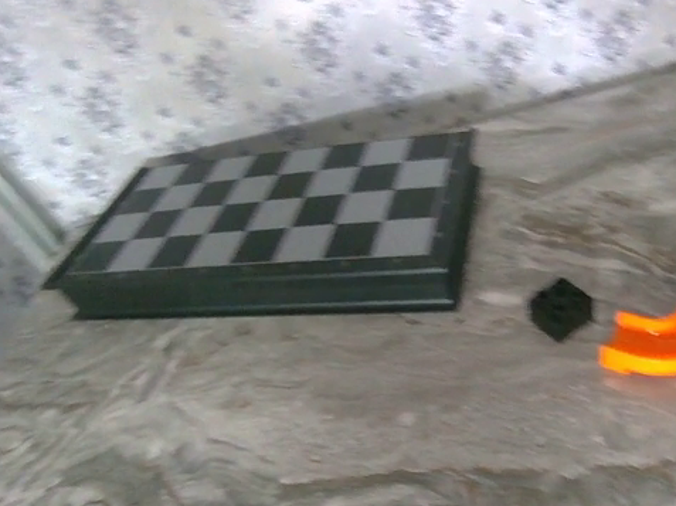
Q1. Which way, left or right in the camera view, would the orange disc need to slide to close the horizontal gap with the small black cube at [560, 309]?
A1. left

Q2. Going to the orange disc after the small black cube at [560, 309], would the gripper head left or right?
A2. right

